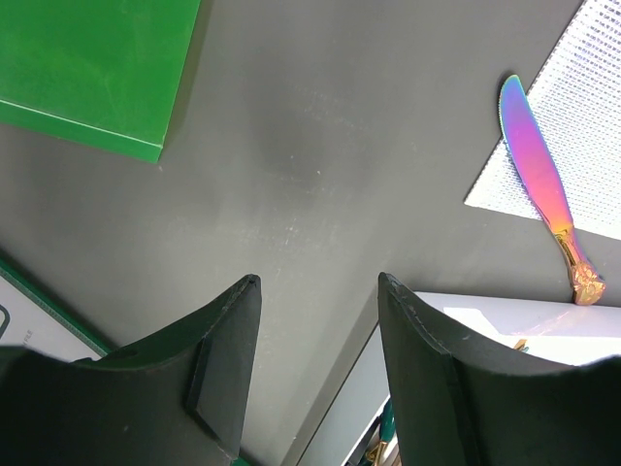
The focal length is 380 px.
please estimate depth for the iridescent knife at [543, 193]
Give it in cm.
Approx. 21.3 cm
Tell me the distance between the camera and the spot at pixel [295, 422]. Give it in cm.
Approx. 28.0 cm
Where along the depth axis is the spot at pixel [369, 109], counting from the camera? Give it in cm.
Approx. 15.9 cm
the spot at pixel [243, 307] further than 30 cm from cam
No
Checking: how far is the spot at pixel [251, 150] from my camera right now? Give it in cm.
Approx. 15.5 cm
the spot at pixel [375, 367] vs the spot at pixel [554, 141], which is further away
The spot at pixel [375, 367]
